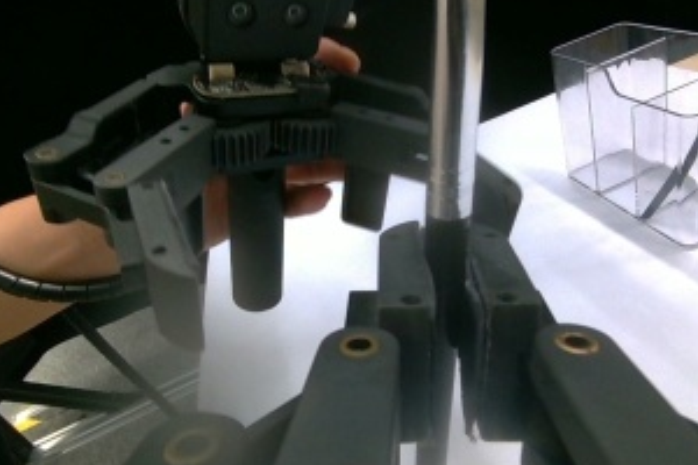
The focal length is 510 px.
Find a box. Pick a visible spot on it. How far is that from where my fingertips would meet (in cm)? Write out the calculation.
Where the fingertips would meet: at (434, 273), depth ~ 11.2 cm
Box: at (668, 136), depth ~ 26.8 cm
Forward = object depth - fingertip depth = 26.8 - 11.2 = 15.6 cm
Right of the fingertips ~ 13.8 cm
Down from the fingertips ~ -6.2 cm
Distance = sqrt(forward**2 + right**2 + down**2) = sqrt(15.6**2 + 13.8**2 + (-6.2)**2) = 21.7 cm
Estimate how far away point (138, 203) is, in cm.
12.5
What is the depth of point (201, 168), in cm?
16.4
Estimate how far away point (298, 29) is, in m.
0.19
